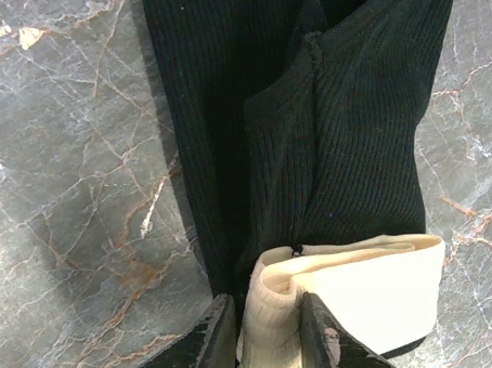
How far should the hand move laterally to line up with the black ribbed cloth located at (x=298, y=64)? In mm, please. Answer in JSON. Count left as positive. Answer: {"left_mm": -10}
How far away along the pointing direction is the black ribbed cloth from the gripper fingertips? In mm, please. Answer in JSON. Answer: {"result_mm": 53}
